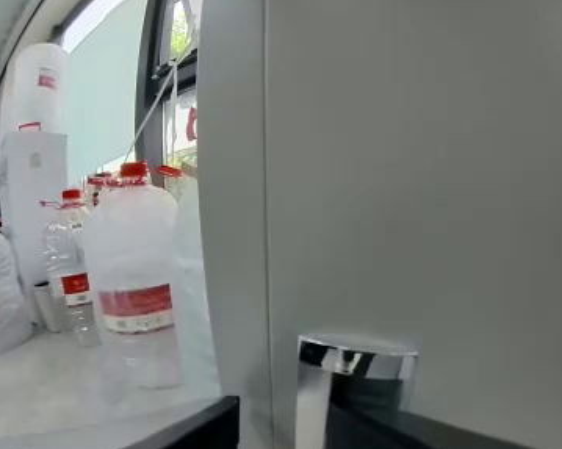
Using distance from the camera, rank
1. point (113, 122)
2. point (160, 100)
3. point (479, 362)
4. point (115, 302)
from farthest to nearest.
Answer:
1. point (113, 122)
2. point (160, 100)
3. point (115, 302)
4. point (479, 362)

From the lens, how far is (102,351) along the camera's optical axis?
56.6 centimetres

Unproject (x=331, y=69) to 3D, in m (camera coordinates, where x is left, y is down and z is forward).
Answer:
(-0.015, -0.049, 0.071)

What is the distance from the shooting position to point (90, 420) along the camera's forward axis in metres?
0.305

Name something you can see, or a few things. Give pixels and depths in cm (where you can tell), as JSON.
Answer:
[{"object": "handle", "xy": [317, 424], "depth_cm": 7.6}, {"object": "door", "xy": [509, 196]}]

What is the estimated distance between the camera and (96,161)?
4.343 feet

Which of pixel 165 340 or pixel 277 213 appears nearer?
pixel 277 213

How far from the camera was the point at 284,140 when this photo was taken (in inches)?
3.09

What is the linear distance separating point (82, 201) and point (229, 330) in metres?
0.891

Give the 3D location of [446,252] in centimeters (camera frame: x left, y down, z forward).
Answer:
(-4.7, 0.6, 5.9)

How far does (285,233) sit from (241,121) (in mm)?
43

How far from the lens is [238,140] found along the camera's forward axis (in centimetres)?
8.5

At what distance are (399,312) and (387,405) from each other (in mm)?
44

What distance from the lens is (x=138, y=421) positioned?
0.325 metres

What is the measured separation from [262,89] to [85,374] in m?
0.785

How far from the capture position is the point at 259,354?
0.285 ft

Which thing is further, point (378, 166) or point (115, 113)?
point (115, 113)

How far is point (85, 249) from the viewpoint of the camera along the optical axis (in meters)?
0.437
